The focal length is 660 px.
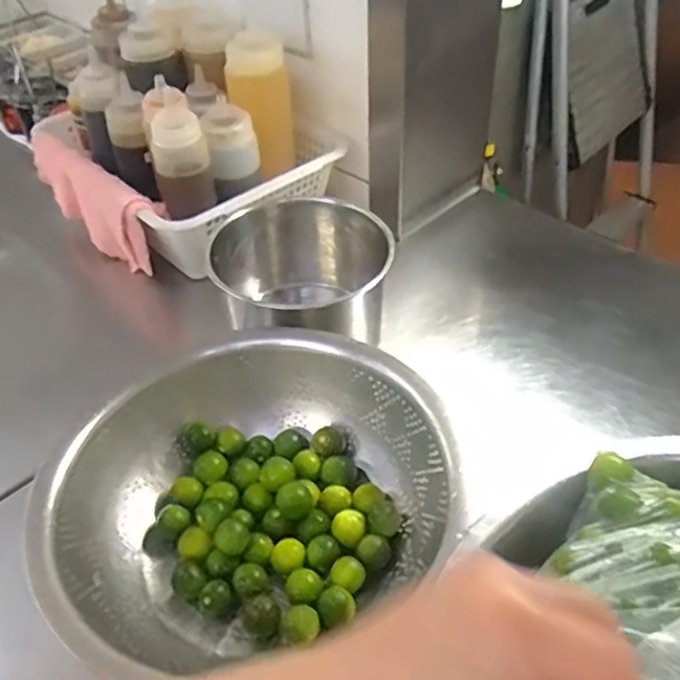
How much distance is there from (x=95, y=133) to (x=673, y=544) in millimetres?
716

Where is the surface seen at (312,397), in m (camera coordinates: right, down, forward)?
(-0.024, 0.050, 0.582)

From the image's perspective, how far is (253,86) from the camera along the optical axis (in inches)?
28.09

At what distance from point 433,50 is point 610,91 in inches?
28.10

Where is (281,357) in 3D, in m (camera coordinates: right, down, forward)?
(-0.050, 0.015, 0.565)

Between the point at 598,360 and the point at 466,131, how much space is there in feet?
1.07

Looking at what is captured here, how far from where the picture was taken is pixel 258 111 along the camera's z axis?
0.74 meters

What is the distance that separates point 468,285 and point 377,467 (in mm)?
286

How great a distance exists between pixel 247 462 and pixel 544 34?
93.7 cm

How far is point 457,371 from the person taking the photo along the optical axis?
2.098 ft

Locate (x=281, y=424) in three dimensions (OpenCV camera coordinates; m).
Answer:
(-0.051, 0.073, 0.574)

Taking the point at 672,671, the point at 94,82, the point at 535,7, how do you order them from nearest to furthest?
the point at 672,671, the point at 94,82, the point at 535,7

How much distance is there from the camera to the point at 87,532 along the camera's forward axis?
467 millimetres

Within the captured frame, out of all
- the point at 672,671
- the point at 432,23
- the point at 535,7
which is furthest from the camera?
the point at 535,7

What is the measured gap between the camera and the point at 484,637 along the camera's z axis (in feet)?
0.66

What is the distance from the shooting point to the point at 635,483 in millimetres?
406

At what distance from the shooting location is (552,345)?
2.215ft

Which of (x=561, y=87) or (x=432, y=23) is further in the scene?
(x=561, y=87)

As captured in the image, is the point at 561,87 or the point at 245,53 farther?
the point at 561,87

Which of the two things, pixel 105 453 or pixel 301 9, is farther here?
pixel 301 9

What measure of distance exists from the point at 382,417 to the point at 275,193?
31.3cm

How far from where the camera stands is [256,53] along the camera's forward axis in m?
0.69

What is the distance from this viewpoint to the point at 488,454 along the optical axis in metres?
0.55
